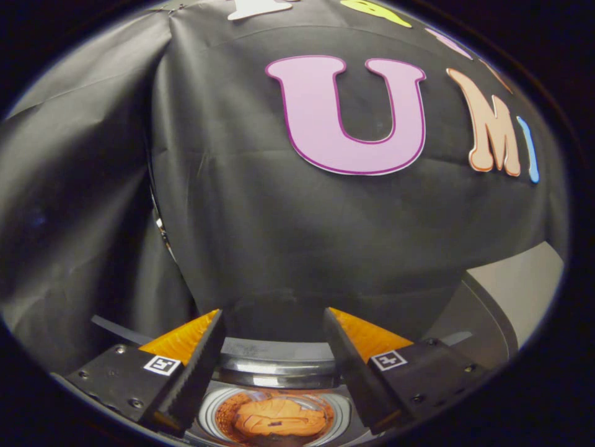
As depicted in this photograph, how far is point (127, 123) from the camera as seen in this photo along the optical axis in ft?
0.72

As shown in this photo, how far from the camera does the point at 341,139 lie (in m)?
0.31

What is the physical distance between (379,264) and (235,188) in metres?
0.33

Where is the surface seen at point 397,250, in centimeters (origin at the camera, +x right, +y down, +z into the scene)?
(20.2, 5.9, 37.0)

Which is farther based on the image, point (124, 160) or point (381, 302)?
point (381, 302)

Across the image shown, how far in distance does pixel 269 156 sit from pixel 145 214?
0.28 metres

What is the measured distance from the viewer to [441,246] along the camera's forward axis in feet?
1.16

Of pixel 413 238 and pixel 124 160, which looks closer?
pixel 124 160

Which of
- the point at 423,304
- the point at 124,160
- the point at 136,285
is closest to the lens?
the point at 124,160

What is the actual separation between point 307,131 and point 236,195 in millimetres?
181

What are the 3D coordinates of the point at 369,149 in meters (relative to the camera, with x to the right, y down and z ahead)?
(0.123, -0.142, 0.308)

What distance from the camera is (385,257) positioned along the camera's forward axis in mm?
378

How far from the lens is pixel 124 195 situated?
0.862ft

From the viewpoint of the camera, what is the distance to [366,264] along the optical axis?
1.271ft

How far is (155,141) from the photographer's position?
274 mm

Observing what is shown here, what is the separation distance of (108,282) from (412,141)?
60.3cm

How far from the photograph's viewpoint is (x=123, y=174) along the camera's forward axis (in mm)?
252

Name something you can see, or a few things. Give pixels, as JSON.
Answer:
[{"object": "clothes", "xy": [279, 417]}, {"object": "washing machine", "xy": [279, 366]}]
